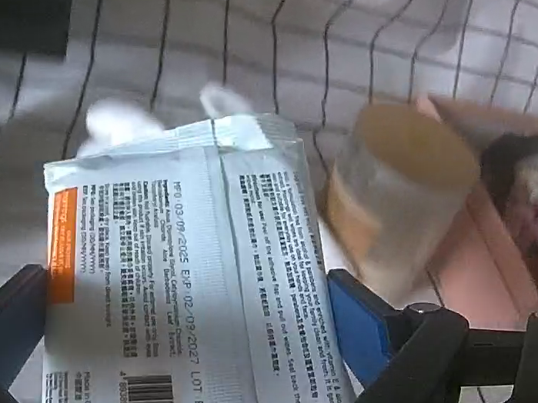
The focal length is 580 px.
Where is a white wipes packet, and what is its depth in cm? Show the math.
Location: (188, 317)
Endpoints: (49, 285), (325, 281)
Size in the image = sqrt((325 - 49)^2 + (285 - 281)^2) = 276 px
Physical size ≈ 7.0 cm
Depth = focal length * physical size / size in the image = 580 * 7.0 / 276 = 14.7 cm
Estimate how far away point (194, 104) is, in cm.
40.0
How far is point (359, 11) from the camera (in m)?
0.436
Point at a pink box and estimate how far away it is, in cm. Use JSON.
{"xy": [479, 248], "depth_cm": 31.7}
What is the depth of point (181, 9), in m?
0.399
